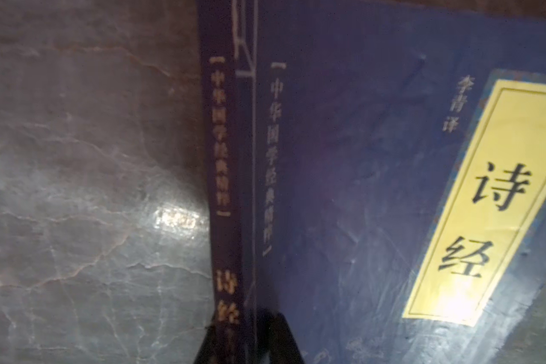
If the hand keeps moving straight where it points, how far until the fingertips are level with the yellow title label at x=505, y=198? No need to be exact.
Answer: Looks like 0.02 metres.
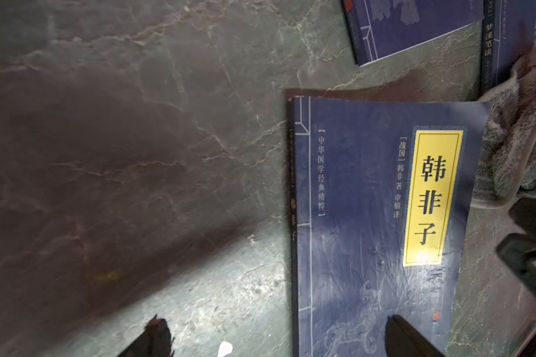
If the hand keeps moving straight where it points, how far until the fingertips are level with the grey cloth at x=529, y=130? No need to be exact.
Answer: Looks like 0.15 metres.
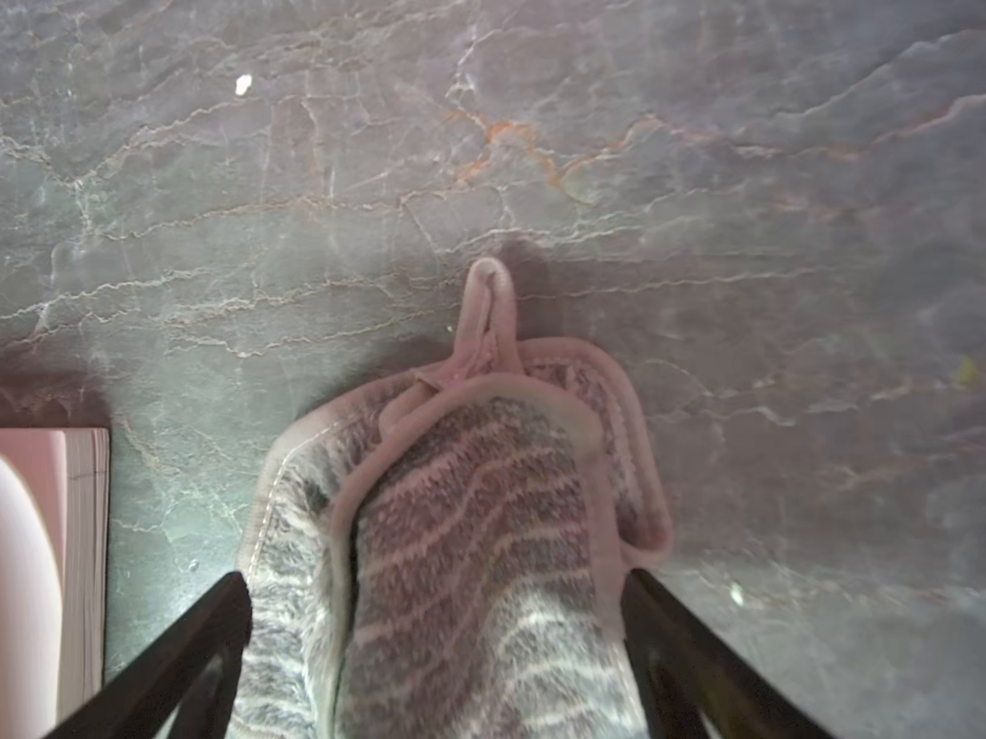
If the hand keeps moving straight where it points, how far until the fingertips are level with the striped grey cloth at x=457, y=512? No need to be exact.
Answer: Looks like 0.02 metres.
